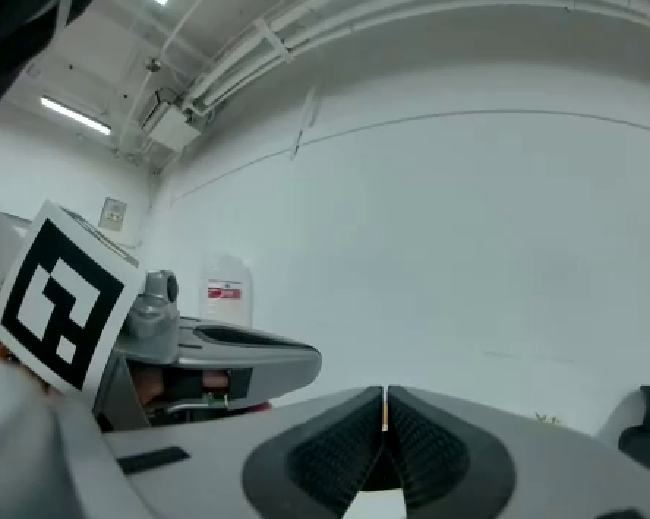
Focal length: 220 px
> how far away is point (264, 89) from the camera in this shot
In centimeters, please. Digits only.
212.5
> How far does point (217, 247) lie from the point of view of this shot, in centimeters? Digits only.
178.8
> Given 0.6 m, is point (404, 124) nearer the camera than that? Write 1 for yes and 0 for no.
0
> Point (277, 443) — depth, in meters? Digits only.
0.053
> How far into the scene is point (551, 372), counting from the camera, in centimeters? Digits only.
43.4
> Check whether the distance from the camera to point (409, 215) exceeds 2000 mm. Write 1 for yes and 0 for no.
0
